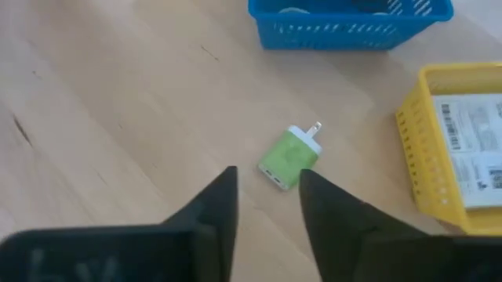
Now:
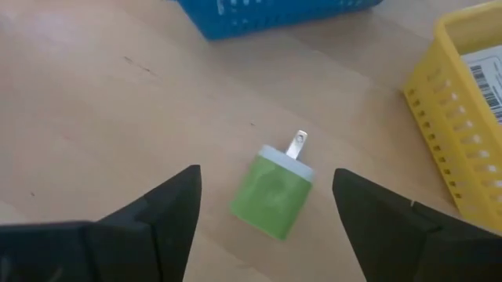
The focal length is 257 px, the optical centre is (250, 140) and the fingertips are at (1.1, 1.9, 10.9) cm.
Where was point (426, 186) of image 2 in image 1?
[397, 182]
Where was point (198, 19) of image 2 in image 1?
[262, 32]
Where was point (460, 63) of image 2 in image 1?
[429, 100]
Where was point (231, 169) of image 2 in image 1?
[263, 140]
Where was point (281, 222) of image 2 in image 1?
[292, 176]
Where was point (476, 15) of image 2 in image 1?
[447, 70]
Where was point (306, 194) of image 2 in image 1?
[313, 162]
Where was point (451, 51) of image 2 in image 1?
[425, 90]
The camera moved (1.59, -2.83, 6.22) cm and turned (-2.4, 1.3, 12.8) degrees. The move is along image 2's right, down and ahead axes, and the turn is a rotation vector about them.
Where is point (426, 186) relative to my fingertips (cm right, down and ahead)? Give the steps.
In image 1: (397, 182)
Lens distortion: small
Without the rotation = (397, 182) rotated by (2.4, -1.3, -12.8) degrees = (393, 138)
Parallax in y = 138 - 186 = -48 px
Pixels from centre = 138 - 140 = -2 px
Depth = (focal length * move down - pixels from centre * move ahead) / parallax = (257 * (-2.83) - (-2) * 6.22) / (-48) = (-727.31 - (-12.44)) / (-48) = -714.87 / (-48) = 14.9 cm
Right of the camera = (x - centre x) * depth / focal length = (426 - 250) * 14.9 / 257 = 10.2 cm
Down from the camera = (y - centre y) * depth / focal length = (186 - 140) * 14.9 / 257 = 2.7 cm
Offset = (right, down, depth) - fingertips = (10.2, 2.7, 14.9) - (1.1, 1.9, 10.9) = (9.1, 0.8, 4.0) cm
Between the fingers? no
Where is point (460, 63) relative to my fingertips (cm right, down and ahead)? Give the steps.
In image 1: (429, 100)
Lens distortion: small
Without the rotation = (429, 100) rotated by (2.4, -1.3, -12.8) degrees = (408, 52)
Parallax in x = 408 - 460 = -52 px
Pixels from centre = 408 - 250 = 158 px
Depth = (focal length * move right - pixels from centre * move ahead) / parallax = (257 * 1.59 - 158 * 6.22) / (-52) = (408.63 - 982.76) / (-52) = -574.13 / (-52) = 11.0 cm
Right of the camera = (x - centre x) * depth / focal length = (460 - 250) * 11.0 / 257 = 9.0 cm
Down from the camera = (y - centre y) * depth / focal length = (63 - 140) * 11.0 / 257 = -3.3 cm
Offset = (right, down, depth) - fingertips = (9.0, -3.3, 11.0) - (1.1, 1.9, 10.9) = (7.9, -5.2, 0.1) cm
Between the fingers? no
